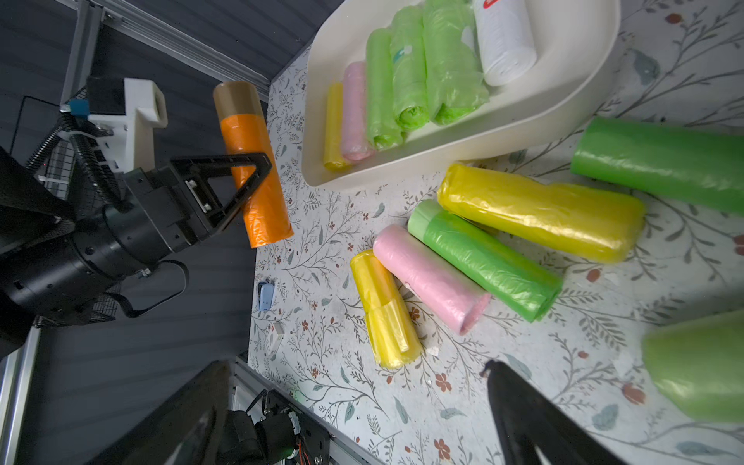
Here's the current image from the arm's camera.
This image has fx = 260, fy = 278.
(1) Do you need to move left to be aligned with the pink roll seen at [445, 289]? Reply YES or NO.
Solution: NO.
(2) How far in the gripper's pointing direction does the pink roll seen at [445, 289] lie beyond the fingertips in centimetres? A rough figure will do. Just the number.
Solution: 14
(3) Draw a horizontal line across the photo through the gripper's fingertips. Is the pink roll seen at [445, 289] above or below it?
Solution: Above.
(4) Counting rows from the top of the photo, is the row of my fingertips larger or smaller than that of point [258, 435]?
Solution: Smaller.
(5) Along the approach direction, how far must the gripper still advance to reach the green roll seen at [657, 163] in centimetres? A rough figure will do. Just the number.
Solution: 11
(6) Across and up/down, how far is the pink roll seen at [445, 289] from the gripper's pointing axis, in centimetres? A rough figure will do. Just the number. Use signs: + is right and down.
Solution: (8, 7)
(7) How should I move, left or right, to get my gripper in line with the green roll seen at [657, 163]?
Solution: right
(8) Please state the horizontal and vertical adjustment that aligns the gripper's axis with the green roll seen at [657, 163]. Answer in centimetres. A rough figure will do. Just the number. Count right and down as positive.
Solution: (19, -5)
